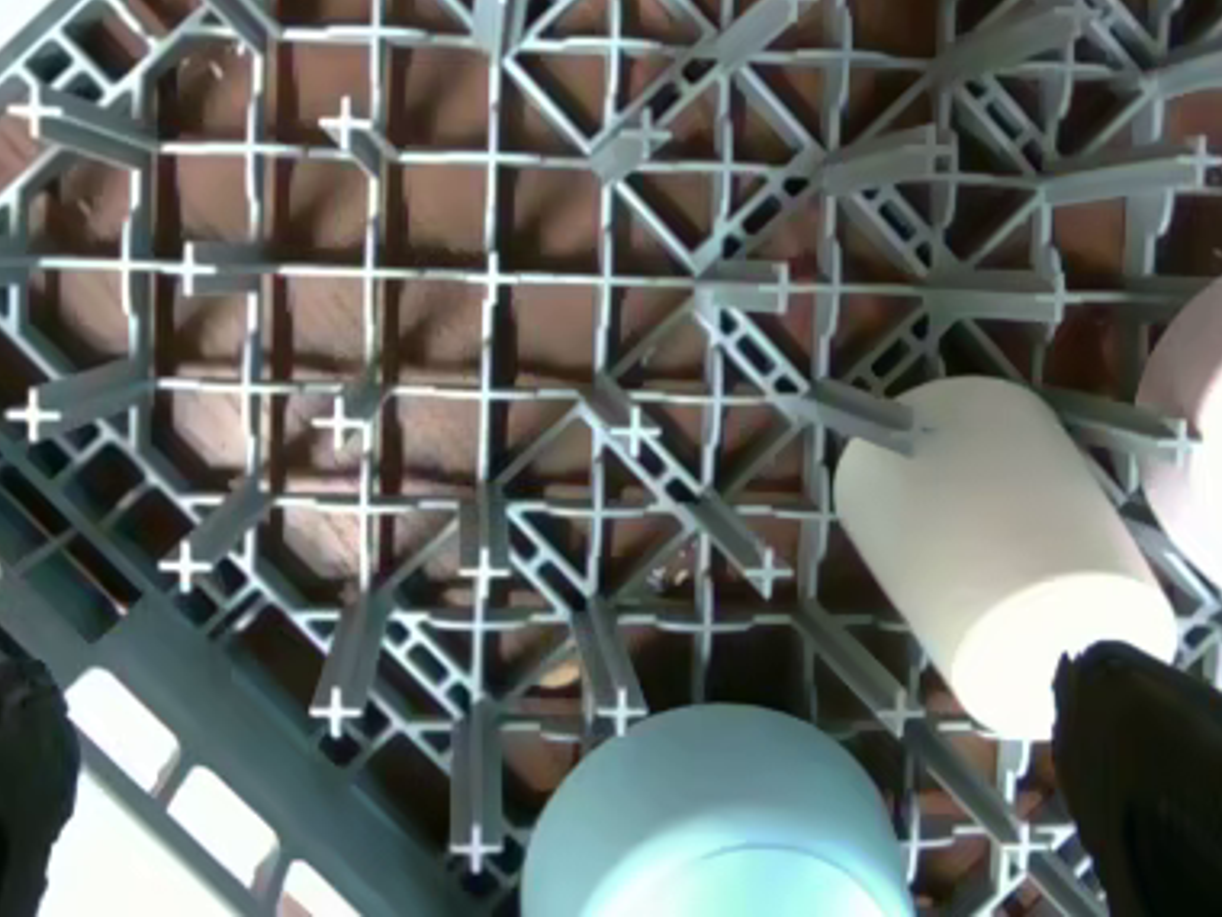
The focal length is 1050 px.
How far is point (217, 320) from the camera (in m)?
0.34
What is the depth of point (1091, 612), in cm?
25.9
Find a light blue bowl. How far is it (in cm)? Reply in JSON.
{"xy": [715, 818], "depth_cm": 27.9}
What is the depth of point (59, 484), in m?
0.34
